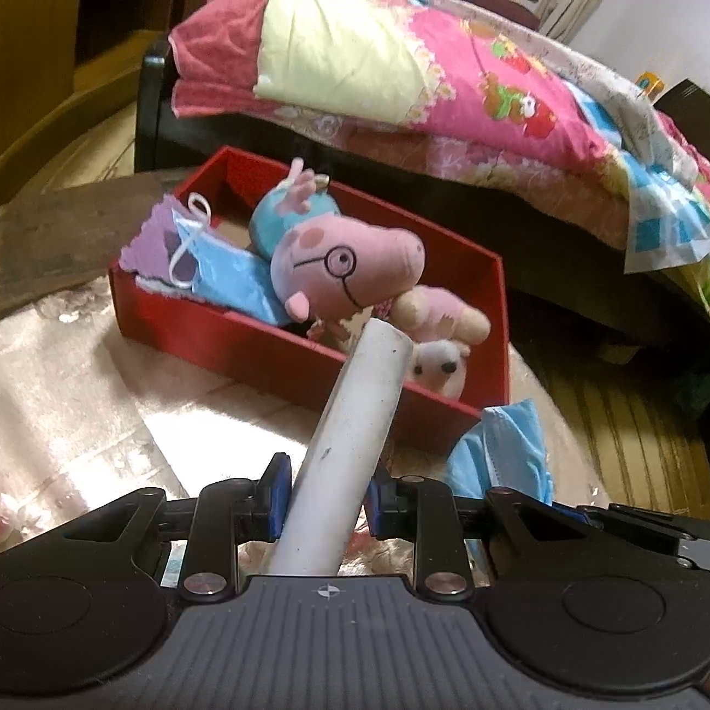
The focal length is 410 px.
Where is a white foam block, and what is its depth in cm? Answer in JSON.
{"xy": [356, 437], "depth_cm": 11.3}
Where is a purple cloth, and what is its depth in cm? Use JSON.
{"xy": [154, 241], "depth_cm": 23.2}
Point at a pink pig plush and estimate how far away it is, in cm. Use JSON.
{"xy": [345, 268], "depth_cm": 24.9}
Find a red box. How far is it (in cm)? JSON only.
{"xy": [285, 350], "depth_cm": 24.5}
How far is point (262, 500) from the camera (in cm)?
9.5
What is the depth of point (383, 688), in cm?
4.1
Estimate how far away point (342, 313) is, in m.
0.271
